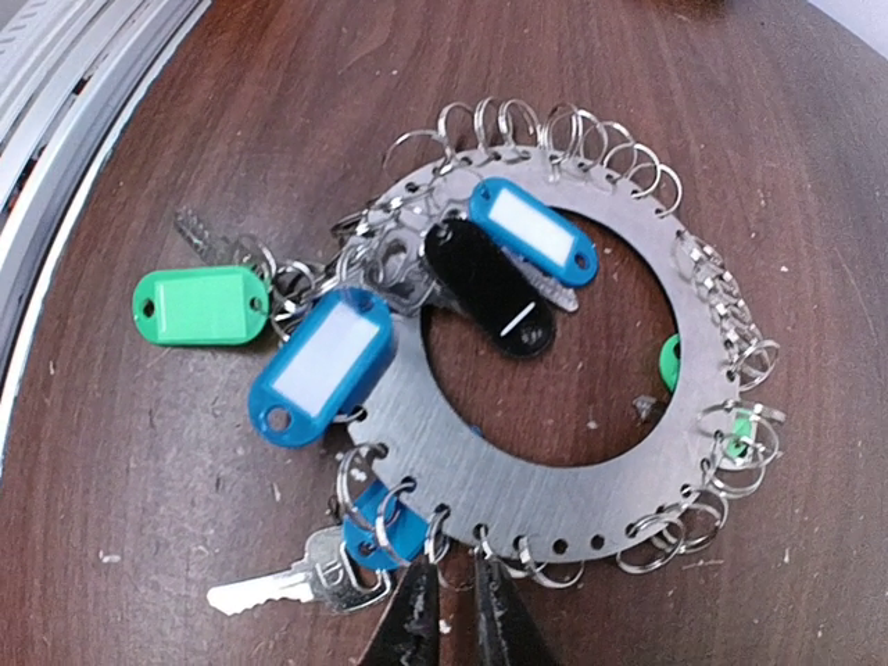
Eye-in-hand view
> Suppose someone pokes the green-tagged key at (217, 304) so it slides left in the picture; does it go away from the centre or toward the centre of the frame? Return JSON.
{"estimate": "away from the centre"}
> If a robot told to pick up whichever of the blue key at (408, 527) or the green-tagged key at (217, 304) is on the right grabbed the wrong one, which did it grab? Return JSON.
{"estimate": "the green-tagged key"}
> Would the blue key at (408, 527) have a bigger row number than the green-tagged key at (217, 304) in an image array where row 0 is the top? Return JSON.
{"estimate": "yes"}
